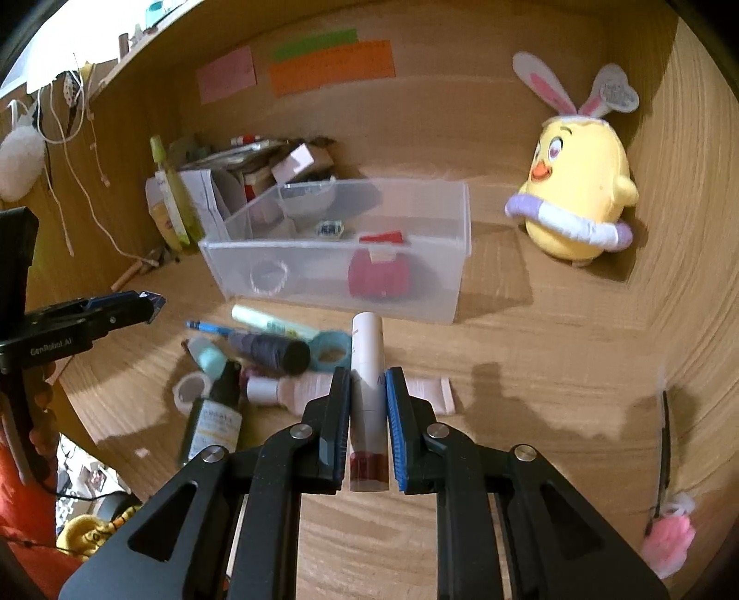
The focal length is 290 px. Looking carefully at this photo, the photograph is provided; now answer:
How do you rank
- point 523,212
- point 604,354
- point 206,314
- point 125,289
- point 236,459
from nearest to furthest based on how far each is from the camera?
point 236,459 → point 604,354 → point 523,212 → point 206,314 → point 125,289

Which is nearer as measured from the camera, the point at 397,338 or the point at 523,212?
the point at 397,338

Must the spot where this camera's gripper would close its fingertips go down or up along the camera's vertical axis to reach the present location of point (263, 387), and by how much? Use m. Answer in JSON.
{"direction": "down", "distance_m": 0.021}

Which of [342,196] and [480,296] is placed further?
[342,196]

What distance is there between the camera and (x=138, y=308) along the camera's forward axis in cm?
16.9

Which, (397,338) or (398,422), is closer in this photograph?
(398,422)

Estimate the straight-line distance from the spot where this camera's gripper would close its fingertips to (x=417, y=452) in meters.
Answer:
0.059

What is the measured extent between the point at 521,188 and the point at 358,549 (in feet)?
1.490

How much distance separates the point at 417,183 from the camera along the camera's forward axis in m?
0.310

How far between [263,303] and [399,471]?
257mm

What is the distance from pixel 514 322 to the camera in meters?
0.230

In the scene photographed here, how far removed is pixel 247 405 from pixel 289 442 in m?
0.150

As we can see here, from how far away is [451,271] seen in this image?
0.661ft

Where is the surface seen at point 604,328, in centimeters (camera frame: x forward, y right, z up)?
(20.2, 23.1, -2.1)

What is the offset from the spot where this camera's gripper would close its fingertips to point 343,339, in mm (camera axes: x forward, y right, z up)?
(99, -17, 11)

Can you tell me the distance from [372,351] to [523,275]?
0.756 feet

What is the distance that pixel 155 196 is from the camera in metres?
0.392

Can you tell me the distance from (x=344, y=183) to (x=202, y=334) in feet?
0.806

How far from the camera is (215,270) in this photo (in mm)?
280

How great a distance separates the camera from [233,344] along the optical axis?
0.776 ft

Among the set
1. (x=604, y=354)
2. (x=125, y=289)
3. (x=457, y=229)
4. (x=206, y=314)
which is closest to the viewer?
(x=604, y=354)

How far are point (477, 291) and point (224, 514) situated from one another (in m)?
0.269

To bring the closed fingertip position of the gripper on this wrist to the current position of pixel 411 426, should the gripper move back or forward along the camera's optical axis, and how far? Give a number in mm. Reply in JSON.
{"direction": "back", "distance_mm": 47}

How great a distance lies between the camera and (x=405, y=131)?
0.364 metres

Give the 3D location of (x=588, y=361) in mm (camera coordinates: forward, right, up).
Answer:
(183, 189, -46)

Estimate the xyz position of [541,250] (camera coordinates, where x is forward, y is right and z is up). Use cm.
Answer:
(30.5, 22.3, 7.1)

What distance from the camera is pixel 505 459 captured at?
69mm
